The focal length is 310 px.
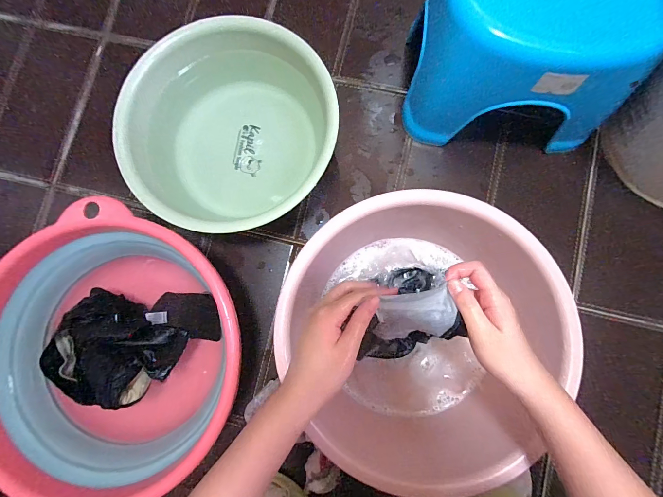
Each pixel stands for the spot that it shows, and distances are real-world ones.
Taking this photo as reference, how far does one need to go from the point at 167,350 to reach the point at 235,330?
0.393 feet

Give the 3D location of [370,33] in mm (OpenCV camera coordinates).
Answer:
(72, -397, 581)

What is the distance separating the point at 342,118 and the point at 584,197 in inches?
16.72

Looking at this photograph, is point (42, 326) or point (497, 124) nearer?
point (42, 326)

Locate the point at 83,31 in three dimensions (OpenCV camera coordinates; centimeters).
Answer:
(-46.9, -41.1, 58.4)

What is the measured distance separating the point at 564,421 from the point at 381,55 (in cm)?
59.9

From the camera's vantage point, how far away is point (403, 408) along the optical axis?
477 millimetres

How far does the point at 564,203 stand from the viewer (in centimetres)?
51.8

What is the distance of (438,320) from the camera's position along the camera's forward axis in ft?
0.988

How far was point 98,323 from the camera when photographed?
0.430 metres

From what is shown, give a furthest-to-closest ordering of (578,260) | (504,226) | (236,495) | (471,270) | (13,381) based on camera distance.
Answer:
(578,260), (13,381), (504,226), (471,270), (236,495)

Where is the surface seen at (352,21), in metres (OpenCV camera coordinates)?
(0.039, -0.417, 0.578)

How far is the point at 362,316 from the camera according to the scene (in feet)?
0.916

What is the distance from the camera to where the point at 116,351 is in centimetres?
41.3

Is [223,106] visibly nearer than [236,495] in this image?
No

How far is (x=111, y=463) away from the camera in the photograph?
1.303 ft

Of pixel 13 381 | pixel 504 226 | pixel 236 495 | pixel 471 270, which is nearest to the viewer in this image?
pixel 236 495

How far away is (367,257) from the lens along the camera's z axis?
1.646 feet

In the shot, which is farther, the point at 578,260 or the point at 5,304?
the point at 578,260

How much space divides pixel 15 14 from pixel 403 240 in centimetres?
84.2

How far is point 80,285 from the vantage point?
465 millimetres

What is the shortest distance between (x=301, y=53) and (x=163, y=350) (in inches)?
17.73

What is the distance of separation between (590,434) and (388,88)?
1.796ft
